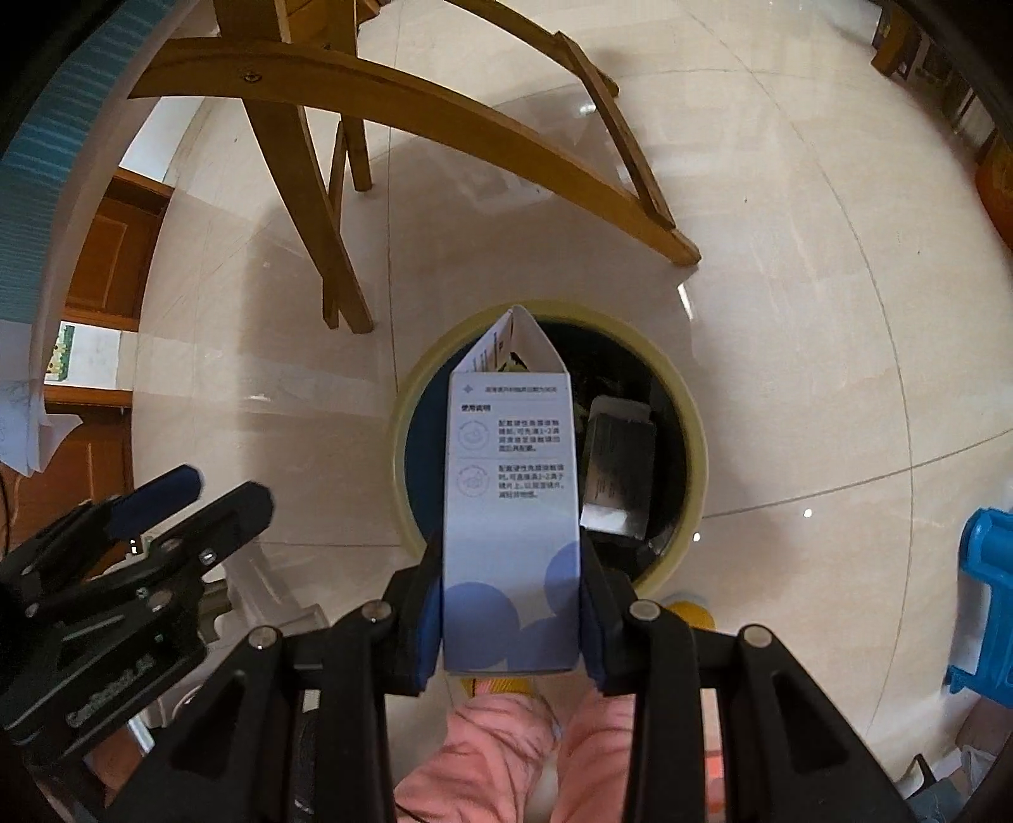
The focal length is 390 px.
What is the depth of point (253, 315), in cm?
71.7
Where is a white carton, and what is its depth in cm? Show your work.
Position in the image: (511, 513)
Endpoints: (445, 490), (577, 490)
Size in the image = 577 − 445 = 132 px
Actual size ≈ 3.4 cm
Distance = focal length × actual size / size in the image = 390 × 3.4 / 132 = 10.0 cm
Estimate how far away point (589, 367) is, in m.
0.348
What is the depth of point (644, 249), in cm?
45.2
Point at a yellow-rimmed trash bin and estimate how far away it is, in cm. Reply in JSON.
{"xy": [416, 427], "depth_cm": 30.7}
